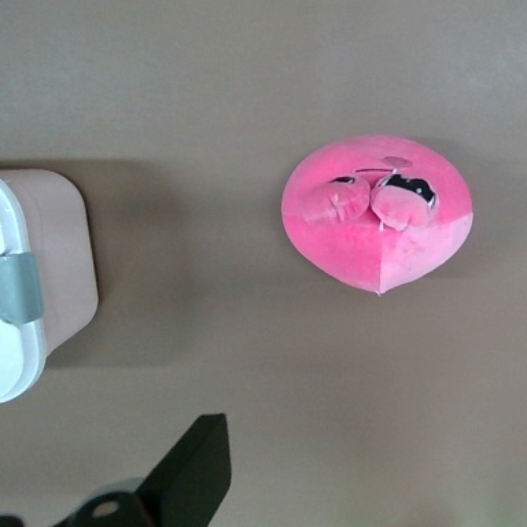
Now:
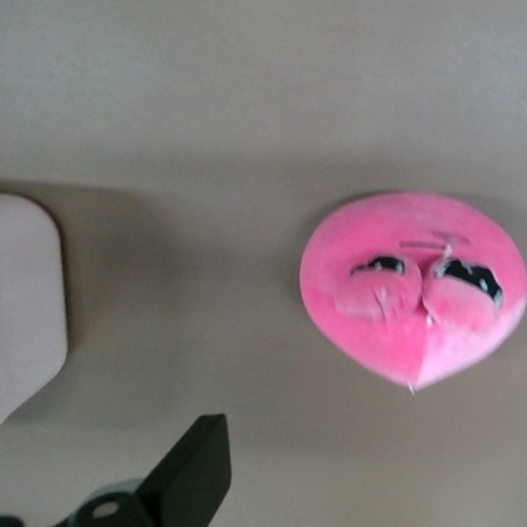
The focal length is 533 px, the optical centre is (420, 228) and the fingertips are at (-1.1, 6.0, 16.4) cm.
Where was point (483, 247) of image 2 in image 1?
[426, 169]
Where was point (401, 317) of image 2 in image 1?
[356, 223]
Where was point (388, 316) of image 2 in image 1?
[342, 217]
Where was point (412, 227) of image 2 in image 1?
[366, 157]
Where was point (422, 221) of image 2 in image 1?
[374, 153]
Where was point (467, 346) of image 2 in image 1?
[415, 247]
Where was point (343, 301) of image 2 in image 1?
[308, 211]
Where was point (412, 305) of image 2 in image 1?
[362, 209]
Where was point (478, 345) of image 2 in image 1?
[425, 246]
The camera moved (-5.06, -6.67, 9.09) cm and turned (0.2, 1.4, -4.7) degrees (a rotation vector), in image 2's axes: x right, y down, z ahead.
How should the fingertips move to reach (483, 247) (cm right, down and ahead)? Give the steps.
In image 1: (426, 169)
Lens distortion: small
Without the rotation = (426, 169) rotated by (-0.2, -1.4, 4.7) degrees = (418, 171)
Parallax in y = 171 - 247 = -76 px
Pixels from centre = 171 - 228 = -57 px
Depth = (focal length * move down - pixels from centre * move ahead) / parallax = (533 * (-6.67) - (-57) * 9.09) / (-76) = (-3555.11 - (-518.13)) / (-76) = -3036.98 / (-76) = 40.0 cm
Right of the camera = (x - centre x) * depth / focal length = (483 - 420) * 40.0 / 533 = 4.7 cm
Down from the camera = (y - centre y) * depth / focal length = (247 - 228) * 40.0 / 533 = 1.4 cm
Offset = (right, down, depth) - fingertips = (4.7, 1.4, 40.0) - (-1.1, 6.0, 16.4) = (5.8, -4.6, 23.6) cm
Between the fingers? no
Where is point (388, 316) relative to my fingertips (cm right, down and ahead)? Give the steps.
In image 1: (342, 217)
Lens distortion: small
Without the rotation = (342, 217) rotated by (-0.2, -1.4, 4.7) degrees = (330, 212)
Parallax in y = 212 - 316 = -104 px
Pixels from centre = 212 - 228 = -16 px
Depth = (focal length * move down - pixels from centre * move ahead) / parallax = (533 * (-6.67) - (-16) * 9.09) / (-104) = (-3555.11 - (-145.44)) / (-104) = -3409.67 / (-104) = 32.8 cm
Right of the camera = (x - centre x) * depth / focal length = (388 - 420) * 32.8 / 533 = -2.0 cm
Down from the camera = (y - centre y) * depth / focal length = (316 - 228) * 32.8 / 533 = 5.4 cm
Offset = (right, down, depth) - fingertips = (-2.0, 5.4, 32.8) - (-1.1, 6.0, 16.4) = (-0.9, -0.6, 16.4) cm
Between the fingers? no
